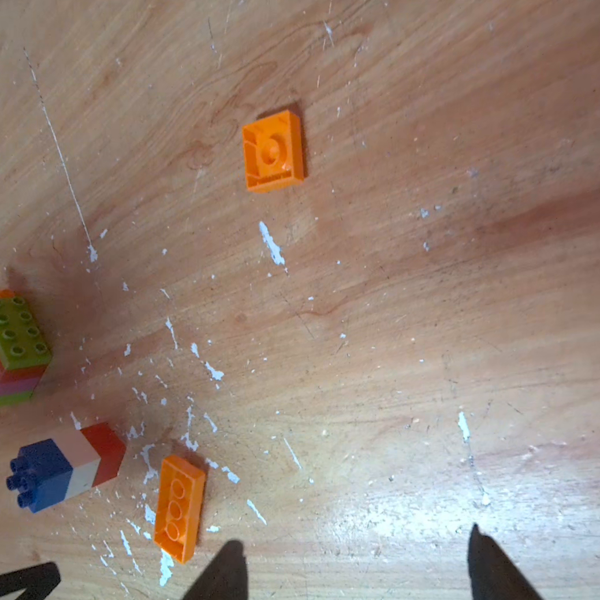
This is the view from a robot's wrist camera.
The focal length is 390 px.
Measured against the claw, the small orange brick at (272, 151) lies left.
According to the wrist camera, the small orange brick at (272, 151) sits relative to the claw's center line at 78mm up.
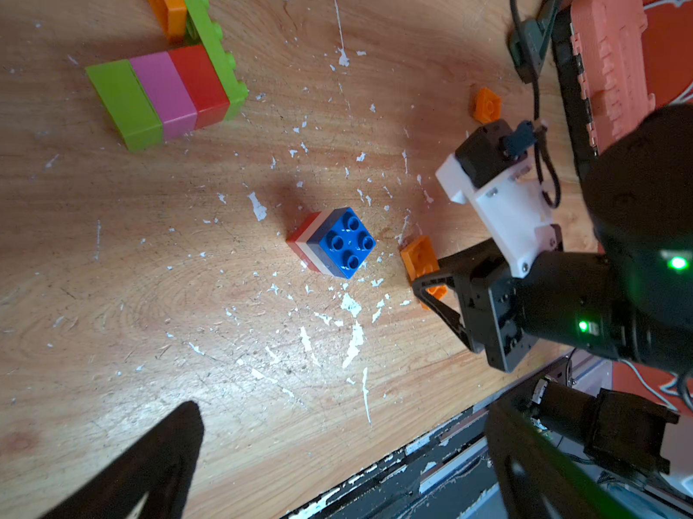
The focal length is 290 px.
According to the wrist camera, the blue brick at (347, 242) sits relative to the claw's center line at 9mm up.
